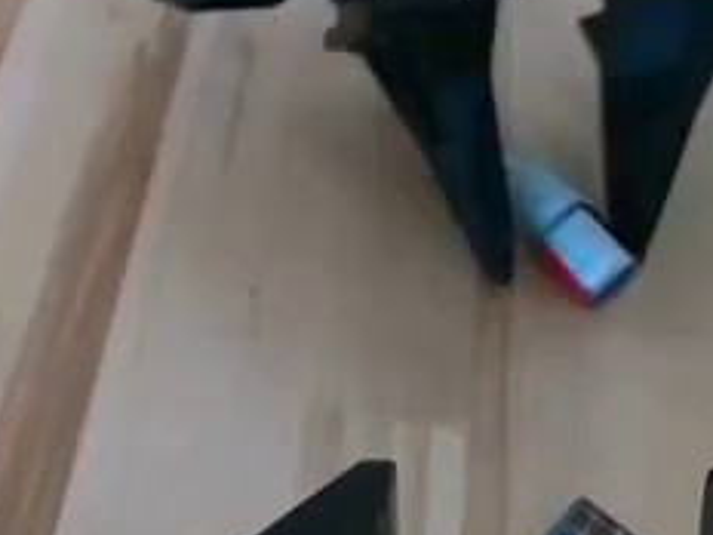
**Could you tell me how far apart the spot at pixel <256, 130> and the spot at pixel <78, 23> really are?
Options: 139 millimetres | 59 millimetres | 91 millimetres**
59 millimetres

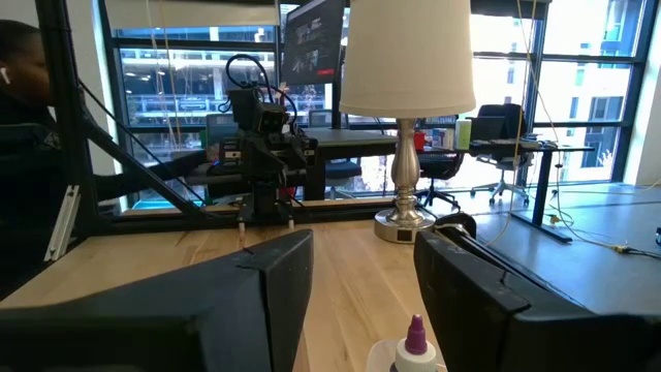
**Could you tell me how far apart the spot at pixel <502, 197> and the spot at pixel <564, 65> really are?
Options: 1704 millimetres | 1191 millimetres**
1704 millimetres

